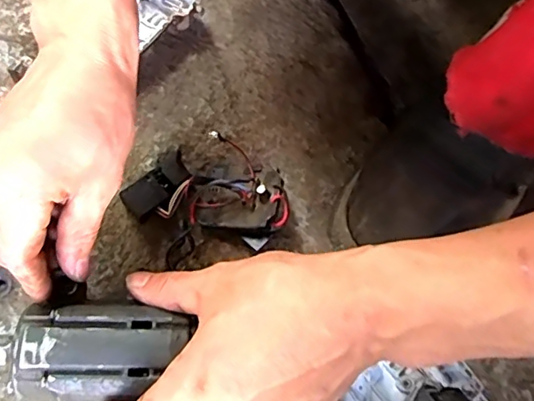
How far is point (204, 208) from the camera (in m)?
0.360
